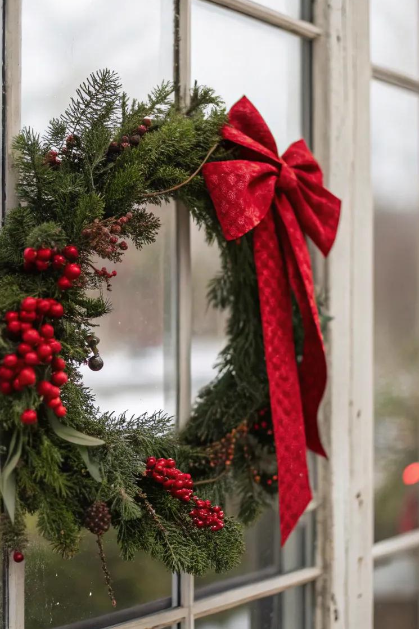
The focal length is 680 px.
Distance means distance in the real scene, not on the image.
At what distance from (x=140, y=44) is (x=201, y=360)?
49 cm

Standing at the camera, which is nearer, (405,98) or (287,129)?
(287,129)

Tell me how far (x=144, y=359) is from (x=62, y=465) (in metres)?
0.26

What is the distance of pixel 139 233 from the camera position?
0.89 meters

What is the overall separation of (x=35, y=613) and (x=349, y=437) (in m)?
0.63

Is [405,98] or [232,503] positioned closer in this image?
[232,503]

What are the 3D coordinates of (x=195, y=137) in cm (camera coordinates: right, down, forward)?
(-2, -25, 95)

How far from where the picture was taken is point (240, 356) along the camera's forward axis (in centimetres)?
109

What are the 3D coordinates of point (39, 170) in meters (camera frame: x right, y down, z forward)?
(-0.20, -0.17, 0.81)

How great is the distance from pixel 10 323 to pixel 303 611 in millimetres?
837

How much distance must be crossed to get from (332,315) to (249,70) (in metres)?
0.45

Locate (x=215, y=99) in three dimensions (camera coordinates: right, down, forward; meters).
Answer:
(0.01, -0.31, 0.98)

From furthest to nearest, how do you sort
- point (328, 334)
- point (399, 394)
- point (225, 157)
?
point (399, 394), point (328, 334), point (225, 157)

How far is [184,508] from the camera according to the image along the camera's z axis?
88 cm

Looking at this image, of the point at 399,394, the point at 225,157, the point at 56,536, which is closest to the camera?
the point at 56,536

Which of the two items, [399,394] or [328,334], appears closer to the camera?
[328,334]

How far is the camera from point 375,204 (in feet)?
4.61

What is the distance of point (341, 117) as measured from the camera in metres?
1.26

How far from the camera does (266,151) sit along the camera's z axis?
39.8 inches

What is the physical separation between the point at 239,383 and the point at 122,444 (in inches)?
11.2

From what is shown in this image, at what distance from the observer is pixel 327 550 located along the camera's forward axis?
1239 millimetres

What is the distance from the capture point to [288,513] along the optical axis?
984 mm

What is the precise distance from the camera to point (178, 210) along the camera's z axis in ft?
3.45
